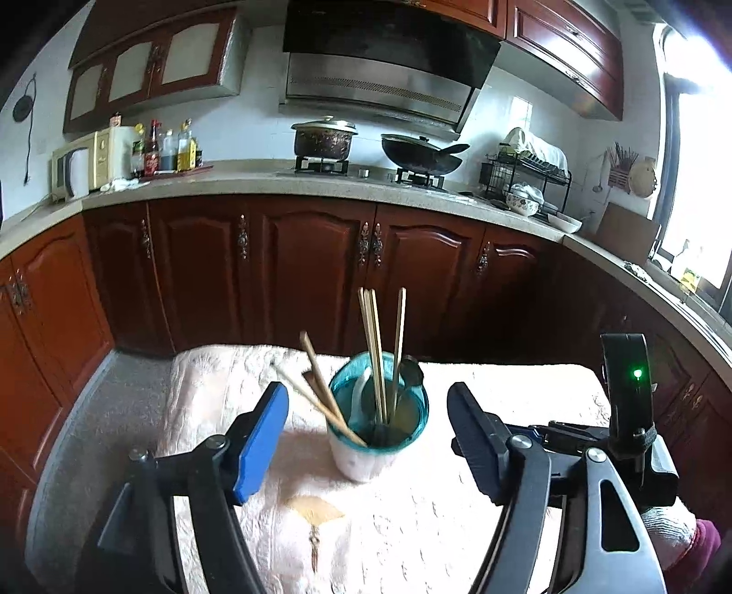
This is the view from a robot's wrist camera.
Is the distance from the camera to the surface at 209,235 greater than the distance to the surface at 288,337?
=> No
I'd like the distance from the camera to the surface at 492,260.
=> It's roughly 978 millimetres from the lens.
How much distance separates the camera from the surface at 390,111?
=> Maybe 1068 millimetres.
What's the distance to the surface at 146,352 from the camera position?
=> About 1031 millimetres.
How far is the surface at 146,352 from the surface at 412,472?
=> It's about 1303 millimetres.
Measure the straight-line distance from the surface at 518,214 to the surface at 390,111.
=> About 751 millimetres.
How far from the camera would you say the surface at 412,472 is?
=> About 351 millimetres from the camera.
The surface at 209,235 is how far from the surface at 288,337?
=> Close to 495 millimetres.
